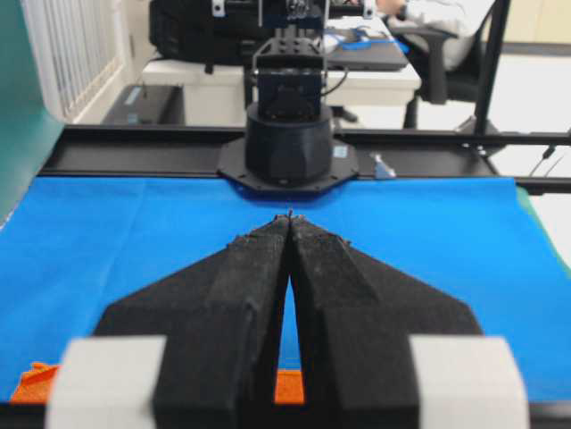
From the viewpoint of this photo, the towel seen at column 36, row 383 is 0.499 m away.
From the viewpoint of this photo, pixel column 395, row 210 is 0.773 m away.
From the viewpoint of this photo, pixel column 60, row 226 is 0.736 m away.
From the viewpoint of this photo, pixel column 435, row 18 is 2.067 m away.
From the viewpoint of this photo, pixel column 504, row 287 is 0.620 m away.
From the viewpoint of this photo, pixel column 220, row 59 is 1.553 m away.
